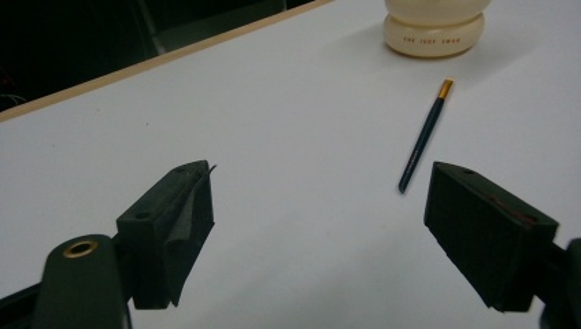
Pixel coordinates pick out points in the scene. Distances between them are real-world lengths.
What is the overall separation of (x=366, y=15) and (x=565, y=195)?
0.350 m

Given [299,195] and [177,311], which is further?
[299,195]

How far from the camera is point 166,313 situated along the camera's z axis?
15.5 centimetres

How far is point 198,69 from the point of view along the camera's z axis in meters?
0.371

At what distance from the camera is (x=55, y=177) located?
249 mm

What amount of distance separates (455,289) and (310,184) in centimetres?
10.3

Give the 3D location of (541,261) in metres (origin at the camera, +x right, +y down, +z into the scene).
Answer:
(0.056, 0.022, 0.066)

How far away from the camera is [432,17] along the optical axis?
0.281 metres

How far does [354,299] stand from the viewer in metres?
0.148

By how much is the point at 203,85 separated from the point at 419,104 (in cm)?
22.8

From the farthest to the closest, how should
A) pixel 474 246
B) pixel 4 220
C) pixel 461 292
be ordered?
pixel 4 220
pixel 461 292
pixel 474 246

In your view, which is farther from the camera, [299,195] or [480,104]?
[480,104]

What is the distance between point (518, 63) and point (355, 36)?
180 mm

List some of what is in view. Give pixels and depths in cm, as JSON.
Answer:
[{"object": "pot", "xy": [433, 26], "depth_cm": 28.9}, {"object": "brush", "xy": [424, 137], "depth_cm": 22.5}]

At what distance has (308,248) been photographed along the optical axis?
171 mm

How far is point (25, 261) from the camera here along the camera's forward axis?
19.2 centimetres

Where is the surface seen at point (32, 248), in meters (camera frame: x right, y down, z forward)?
(-0.173, 0.056, 0.198)

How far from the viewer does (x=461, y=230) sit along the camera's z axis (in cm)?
8.3
